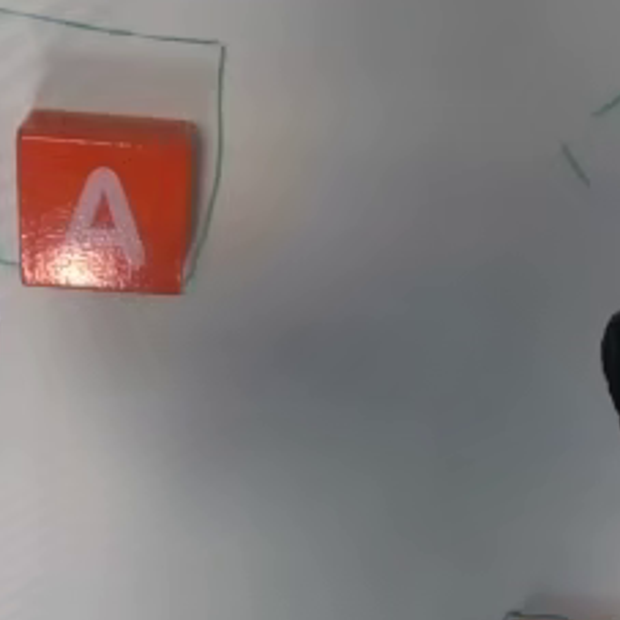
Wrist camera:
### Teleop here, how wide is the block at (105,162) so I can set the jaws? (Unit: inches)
About 1.2 inches

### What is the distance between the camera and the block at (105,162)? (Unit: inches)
About 5.9 inches

